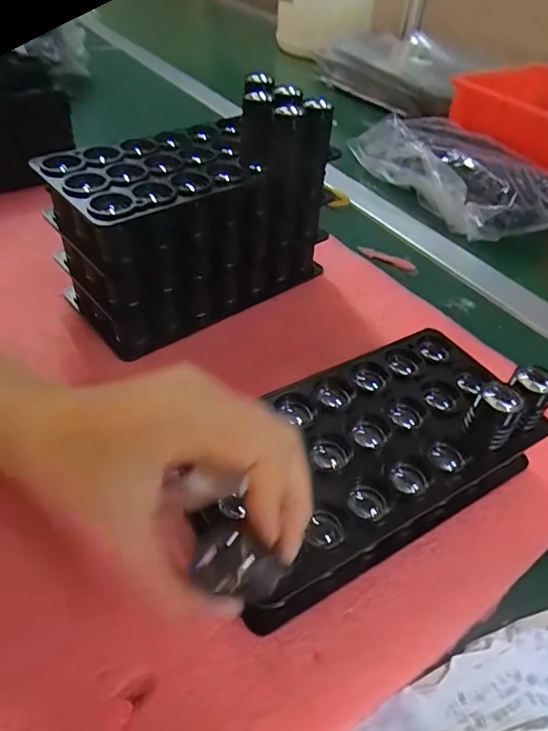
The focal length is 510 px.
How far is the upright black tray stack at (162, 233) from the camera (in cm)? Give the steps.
Endpoints: (51, 222), (332, 113)
True size ~ 22.3 cm
Size in pixels = sqrt((332 - 51)**2 + (222 - 113)**2) = 301 px
Distance = focal length * true size / size in pixels = 510 * 22.3 / 301 = 37.8 cm
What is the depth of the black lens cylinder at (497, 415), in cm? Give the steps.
Endpoints: (509, 386), (477, 445)
True size ~ 3.5 cm
Size in pixels = sqrt((509 - 477)**2 + (445 - 386)**2) = 67 px
Distance = focal length * true size / size in pixels = 510 * 3.5 / 67 = 26.6 cm
